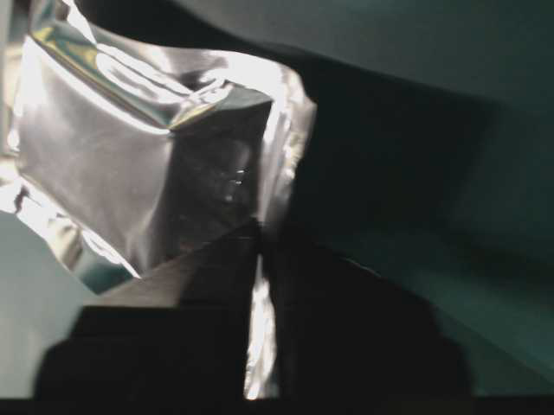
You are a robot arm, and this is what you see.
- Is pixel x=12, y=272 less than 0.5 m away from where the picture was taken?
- yep
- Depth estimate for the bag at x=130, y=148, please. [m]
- about 0.190 m
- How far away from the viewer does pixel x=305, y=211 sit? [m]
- about 0.161 m
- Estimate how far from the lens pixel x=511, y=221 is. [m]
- about 0.124 m
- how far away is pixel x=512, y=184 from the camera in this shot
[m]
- about 0.122 m
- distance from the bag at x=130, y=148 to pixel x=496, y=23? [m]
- about 0.121 m
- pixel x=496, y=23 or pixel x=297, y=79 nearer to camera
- pixel x=496, y=23
